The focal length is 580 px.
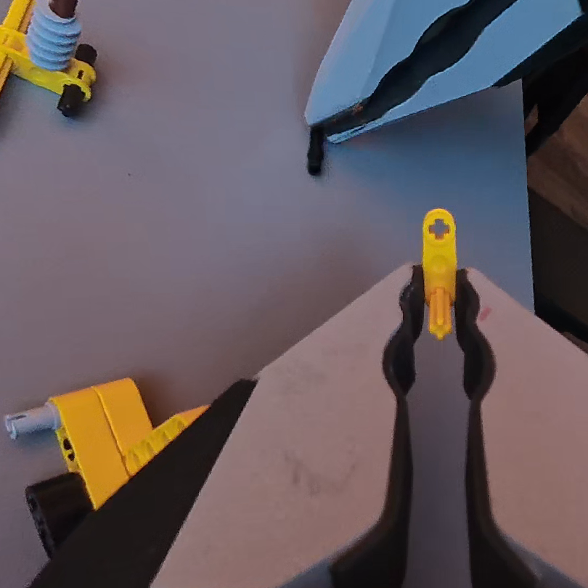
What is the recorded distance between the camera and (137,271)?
16.9cm

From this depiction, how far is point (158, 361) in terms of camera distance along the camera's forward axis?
0.160 meters

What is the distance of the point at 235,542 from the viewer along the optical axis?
7.2 centimetres

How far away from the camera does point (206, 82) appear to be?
213 mm

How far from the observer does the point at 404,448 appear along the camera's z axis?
0.081 metres

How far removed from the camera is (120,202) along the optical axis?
0.176m

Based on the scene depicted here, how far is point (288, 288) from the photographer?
191 mm
